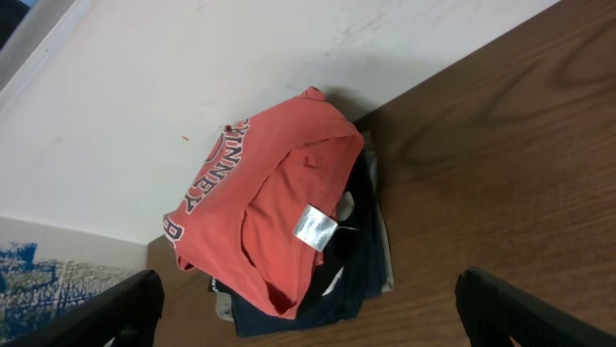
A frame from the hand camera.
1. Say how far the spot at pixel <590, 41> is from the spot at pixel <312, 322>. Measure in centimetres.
47.1 centimeters
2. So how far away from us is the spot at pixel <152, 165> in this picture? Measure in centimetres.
51.1 centimeters
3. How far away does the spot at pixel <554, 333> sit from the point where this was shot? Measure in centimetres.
6.1 centimeters
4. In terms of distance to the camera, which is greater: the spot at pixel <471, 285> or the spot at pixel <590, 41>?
The spot at pixel <590, 41>
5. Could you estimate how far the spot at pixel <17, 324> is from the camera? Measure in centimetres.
48.7 centimeters
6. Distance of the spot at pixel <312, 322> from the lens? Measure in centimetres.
37.3 centimeters
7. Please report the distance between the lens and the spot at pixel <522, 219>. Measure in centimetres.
34.2 centimeters
